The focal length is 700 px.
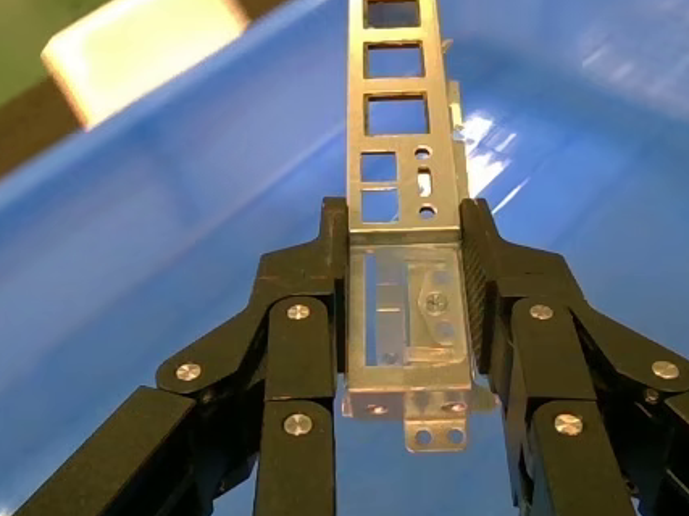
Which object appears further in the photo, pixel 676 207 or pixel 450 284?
pixel 676 207

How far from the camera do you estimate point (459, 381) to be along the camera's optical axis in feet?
0.466

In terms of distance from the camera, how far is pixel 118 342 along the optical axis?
11.24 inches

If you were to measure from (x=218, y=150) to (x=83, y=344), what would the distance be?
3.82 inches

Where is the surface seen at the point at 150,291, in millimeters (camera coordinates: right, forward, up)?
(-82, 300, -14)

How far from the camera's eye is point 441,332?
14.9cm

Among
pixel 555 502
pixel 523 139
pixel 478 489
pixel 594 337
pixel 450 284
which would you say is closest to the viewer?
pixel 555 502

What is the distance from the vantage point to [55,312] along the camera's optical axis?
284mm

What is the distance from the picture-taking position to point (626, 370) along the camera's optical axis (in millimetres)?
107

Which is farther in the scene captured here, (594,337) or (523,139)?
(523,139)

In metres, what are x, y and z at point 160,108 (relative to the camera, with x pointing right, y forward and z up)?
(-0.072, 0.276, 0.059)

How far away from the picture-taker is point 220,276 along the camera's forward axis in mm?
299

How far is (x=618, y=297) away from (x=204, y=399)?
0.649 ft

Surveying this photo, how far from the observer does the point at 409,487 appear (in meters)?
0.231

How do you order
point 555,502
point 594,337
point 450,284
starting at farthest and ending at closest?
point 450,284, point 594,337, point 555,502

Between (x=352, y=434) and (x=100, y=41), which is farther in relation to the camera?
(x=100, y=41)

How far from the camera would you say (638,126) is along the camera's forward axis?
31.4 cm

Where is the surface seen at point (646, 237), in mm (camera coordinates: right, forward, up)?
(120, 275, 8)

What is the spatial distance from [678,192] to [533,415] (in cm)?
22.6

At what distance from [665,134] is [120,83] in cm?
30.4

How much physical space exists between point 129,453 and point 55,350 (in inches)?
8.39

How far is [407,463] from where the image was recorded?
0.772 feet

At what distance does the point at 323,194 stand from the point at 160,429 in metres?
0.231
